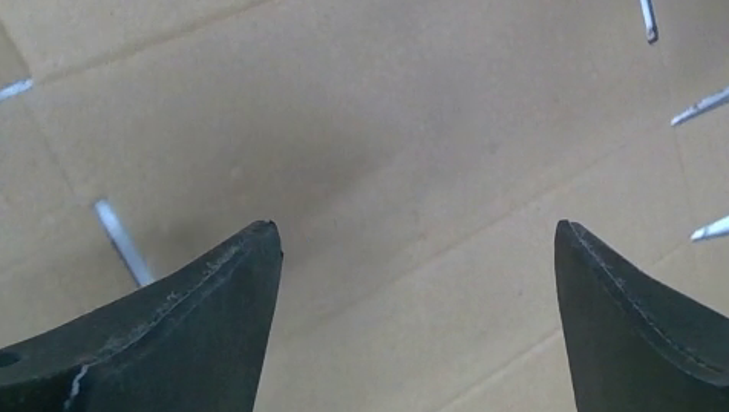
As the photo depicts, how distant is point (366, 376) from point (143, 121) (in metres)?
0.10

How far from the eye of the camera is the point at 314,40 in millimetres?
178

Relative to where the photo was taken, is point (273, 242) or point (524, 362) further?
point (524, 362)

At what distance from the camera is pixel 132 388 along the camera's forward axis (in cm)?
8.4

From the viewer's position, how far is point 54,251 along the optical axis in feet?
0.56

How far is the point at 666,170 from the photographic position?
0.761 feet

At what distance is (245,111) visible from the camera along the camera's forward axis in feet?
0.58

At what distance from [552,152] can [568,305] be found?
94 millimetres

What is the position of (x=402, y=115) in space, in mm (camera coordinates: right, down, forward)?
(11, -26, 192)

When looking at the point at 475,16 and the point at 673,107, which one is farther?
the point at 673,107

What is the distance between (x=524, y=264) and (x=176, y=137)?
0.385ft

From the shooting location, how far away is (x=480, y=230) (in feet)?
0.69

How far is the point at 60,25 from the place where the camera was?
158mm

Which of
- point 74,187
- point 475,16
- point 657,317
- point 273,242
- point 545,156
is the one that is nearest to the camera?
point 657,317

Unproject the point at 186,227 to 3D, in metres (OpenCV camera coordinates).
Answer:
(-0.046, 0.005, 0.180)

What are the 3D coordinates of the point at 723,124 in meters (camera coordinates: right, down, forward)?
(0.137, -0.030, 0.236)

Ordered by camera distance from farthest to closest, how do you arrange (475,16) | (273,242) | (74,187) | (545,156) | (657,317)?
(545,156)
(475,16)
(74,187)
(273,242)
(657,317)

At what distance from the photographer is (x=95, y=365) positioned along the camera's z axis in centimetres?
7.7

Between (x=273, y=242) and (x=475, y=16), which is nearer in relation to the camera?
(x=273, y=242)

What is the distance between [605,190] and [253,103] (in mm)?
125

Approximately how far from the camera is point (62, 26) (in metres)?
0.16

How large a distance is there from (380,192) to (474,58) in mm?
49
